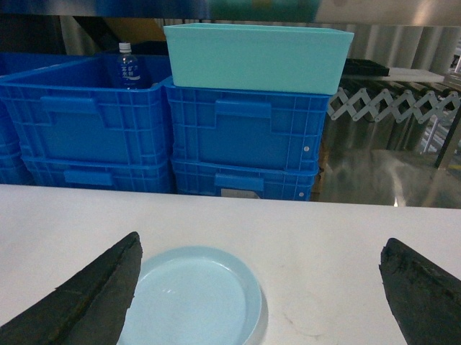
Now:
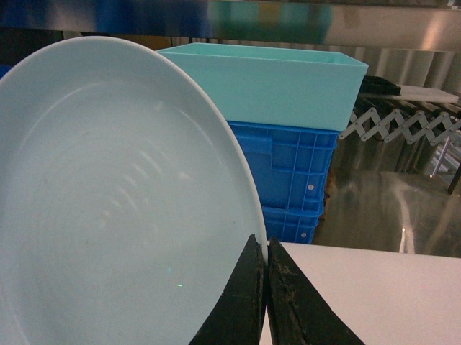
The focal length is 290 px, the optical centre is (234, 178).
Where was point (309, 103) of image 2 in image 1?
[303, 69]
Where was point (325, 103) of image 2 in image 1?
[318, 68]
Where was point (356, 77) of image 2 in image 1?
[344, 44]
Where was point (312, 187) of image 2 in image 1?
[308, 148]
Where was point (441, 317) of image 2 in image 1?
[424, 255]
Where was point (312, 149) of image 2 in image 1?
[307, 112]
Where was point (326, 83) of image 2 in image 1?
[318, 49]
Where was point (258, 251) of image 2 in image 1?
on the gripper
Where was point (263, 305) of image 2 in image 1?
on the gripper
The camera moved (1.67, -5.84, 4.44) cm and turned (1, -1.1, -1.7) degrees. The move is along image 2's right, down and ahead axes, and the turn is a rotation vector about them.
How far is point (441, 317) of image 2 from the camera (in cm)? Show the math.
Same point in image 1: (424, 255)
Lens distortion: small
Corrected for the turn = (424, 255) rotated by (-1, 1.1, 1.7) degrees = (431, 267)
Shift in y = 267 − 317 = -50 px
Pixels from centre = 267 − 178 = 89 px
Depth = (focal length × move down − pixels from centre × move ahead) ÷ shift = (290 × (-5.84) − 89 × 4.44) ÷ (-50) = (-1693.6 − 395.16) ÷ (-50) = -2088.76 ÷ (-50) = 41.8 cm
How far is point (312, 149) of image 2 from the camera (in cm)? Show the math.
Same point in image 1: (307, 112)
Lens distortion: small
Corrected for the turn = (307, 112) rotated by (-1, 1.1, 1.7) degrees = (315, 119)
Shift in y = 119 − 149 = -30 px
Pixels from centre = 119 − 178 = -59 px
Depth = (focal length × move down − pixels from centre × move ahead) ÷ shift = (290 × (-5.84) − (-59) × 4.44) ÷ (-30) = (-1693.6 − (-261.96)) ÷ (-30) = -1431.64 ÷ (-30) = 47.7 cm
